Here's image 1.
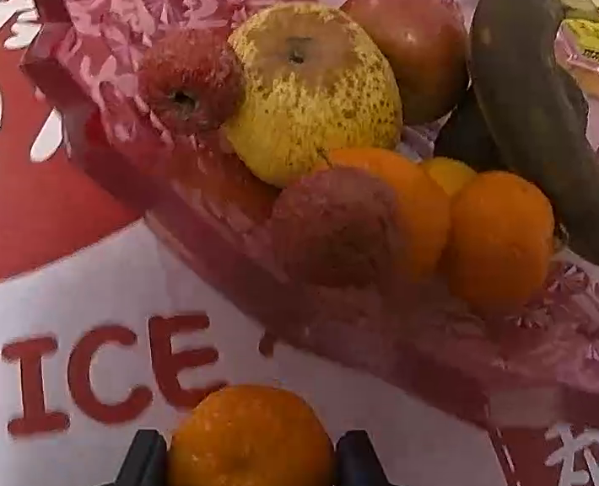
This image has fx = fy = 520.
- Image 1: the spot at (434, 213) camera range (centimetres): 15
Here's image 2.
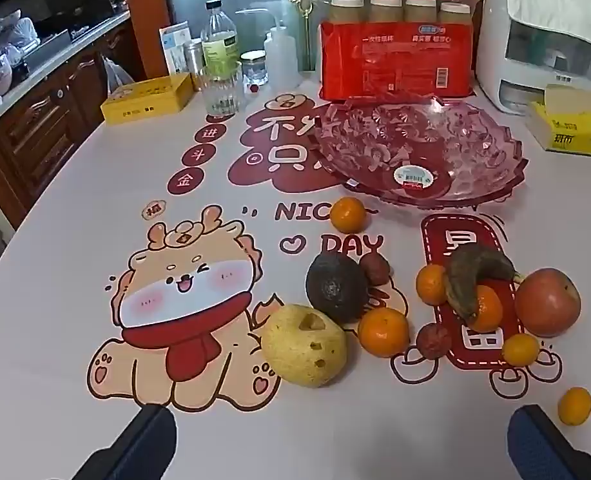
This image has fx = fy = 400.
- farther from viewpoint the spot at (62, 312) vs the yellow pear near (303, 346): spot at (62, 312)
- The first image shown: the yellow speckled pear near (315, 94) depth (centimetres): 16
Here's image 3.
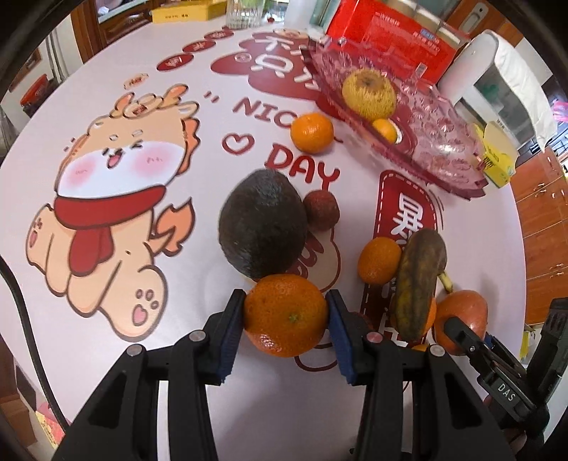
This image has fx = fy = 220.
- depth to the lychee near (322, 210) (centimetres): 16
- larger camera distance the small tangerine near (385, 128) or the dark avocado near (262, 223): small tangerine
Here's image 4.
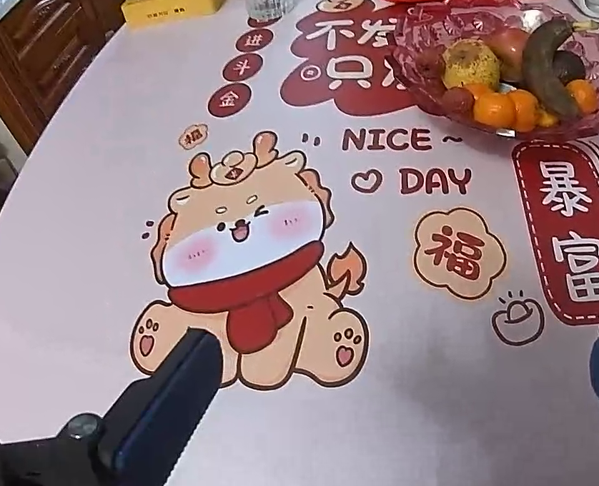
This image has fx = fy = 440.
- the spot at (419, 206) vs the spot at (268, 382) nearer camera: spot at (268, 382)
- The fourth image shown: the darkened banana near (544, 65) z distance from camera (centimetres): 36
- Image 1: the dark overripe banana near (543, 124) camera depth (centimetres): 16
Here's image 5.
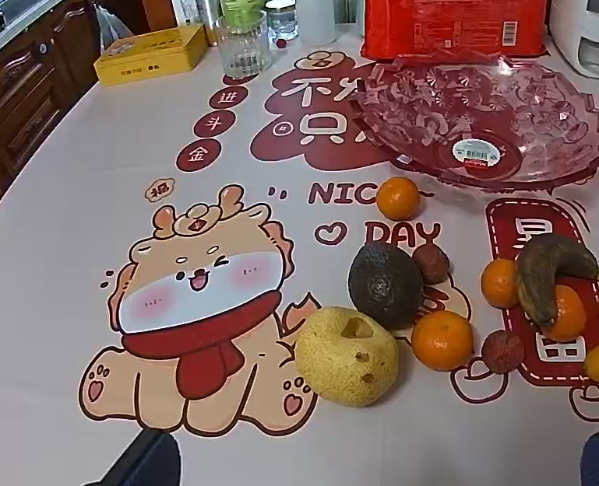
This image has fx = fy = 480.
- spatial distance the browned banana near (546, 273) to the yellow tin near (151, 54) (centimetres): 68
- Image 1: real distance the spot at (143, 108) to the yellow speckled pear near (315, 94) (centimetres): 5
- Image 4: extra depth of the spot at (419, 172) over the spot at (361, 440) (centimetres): 12
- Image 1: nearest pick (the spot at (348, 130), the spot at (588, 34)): spot at (348, 130)
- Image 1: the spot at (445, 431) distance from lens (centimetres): 16
